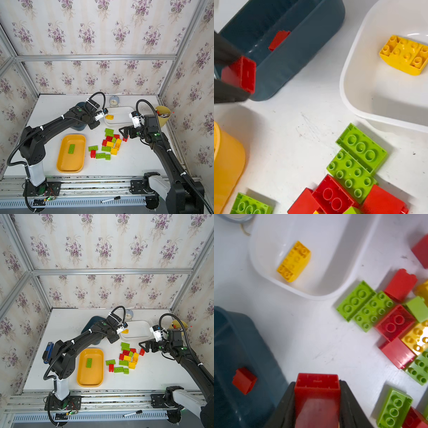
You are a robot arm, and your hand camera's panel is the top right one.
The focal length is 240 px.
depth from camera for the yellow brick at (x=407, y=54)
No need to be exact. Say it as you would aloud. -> two hundred ninety-five millimetres
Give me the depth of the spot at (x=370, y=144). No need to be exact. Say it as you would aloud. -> two hundred eighty-one millimetres
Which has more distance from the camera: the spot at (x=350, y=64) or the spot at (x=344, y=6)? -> the spot at (x=344, y=6)
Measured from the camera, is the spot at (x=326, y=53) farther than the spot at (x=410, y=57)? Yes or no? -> yes
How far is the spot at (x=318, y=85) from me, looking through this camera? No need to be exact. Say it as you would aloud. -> three hundred seventy-seven millimetres
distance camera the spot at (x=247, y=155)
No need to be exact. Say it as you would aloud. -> three hundred eighty-four millimetres
